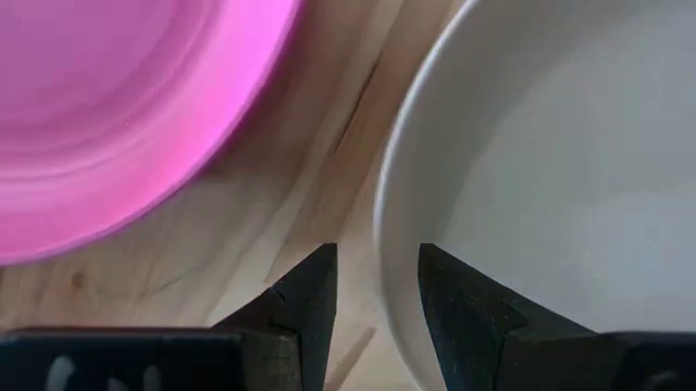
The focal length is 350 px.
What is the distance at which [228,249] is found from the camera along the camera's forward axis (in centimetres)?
12.1

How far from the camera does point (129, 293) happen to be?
12.6 cm

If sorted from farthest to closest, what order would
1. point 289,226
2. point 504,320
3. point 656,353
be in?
point 289,226 → point 504,320 → point 656,353

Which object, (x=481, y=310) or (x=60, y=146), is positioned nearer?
(x=481, y=310)

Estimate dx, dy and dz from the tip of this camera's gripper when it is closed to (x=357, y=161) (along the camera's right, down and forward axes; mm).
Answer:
(-8, -31, 3)

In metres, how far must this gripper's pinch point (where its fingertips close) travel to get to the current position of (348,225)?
0.02

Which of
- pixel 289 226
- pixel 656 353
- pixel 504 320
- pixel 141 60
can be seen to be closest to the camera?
pixel 656 353

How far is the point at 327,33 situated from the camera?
0.333 feet

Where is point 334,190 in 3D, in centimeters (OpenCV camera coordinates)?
(-0.5, -0.3, 11.5)

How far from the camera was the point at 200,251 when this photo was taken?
122 mm

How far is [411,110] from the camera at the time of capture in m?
0.09

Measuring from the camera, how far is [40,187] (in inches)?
3.79

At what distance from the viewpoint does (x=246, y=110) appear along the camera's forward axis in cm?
8.7

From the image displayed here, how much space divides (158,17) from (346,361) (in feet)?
0.43

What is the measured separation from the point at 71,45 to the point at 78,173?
0.04 meters

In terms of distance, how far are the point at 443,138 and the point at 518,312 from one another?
0.06 m

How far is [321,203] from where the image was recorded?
11.7 centimetres

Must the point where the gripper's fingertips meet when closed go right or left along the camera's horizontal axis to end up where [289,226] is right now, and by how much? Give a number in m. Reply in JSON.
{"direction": "left", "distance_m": 0.030}

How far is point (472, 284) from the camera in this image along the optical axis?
0.08m

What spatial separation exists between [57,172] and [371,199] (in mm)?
92

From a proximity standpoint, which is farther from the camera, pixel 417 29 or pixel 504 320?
pixel 417 29

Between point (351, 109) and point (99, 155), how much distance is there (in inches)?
2.85

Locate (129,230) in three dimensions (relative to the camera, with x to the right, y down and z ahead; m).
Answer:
(-0.075, 0.011, 0.119)

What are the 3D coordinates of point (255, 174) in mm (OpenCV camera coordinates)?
(-31, -8, 114)

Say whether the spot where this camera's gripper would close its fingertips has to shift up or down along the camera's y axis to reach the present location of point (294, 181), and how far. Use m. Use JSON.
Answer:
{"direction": "up", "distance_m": 0.024}

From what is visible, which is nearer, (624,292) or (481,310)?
(481,310)
